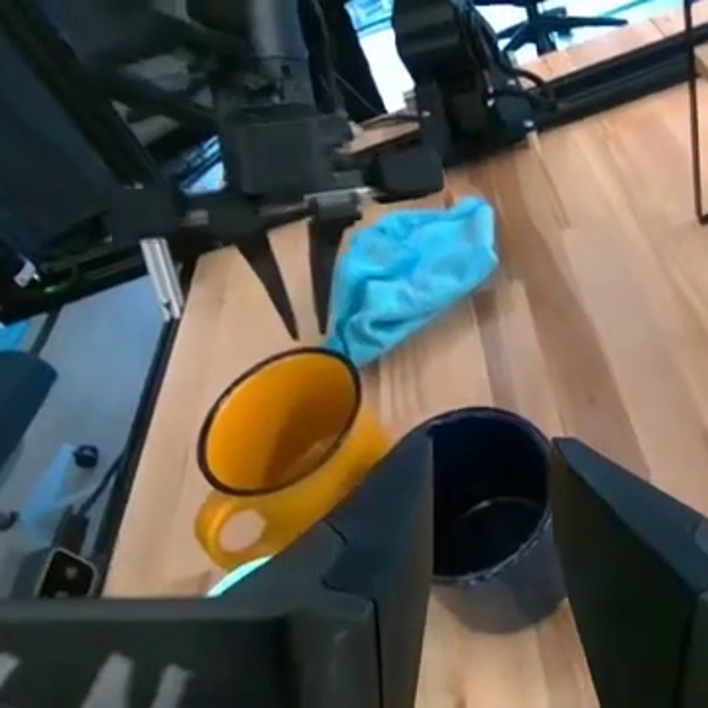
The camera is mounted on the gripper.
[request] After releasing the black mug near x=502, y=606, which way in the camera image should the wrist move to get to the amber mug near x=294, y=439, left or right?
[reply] Left
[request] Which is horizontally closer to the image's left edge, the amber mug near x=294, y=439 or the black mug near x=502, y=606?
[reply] The amber mug
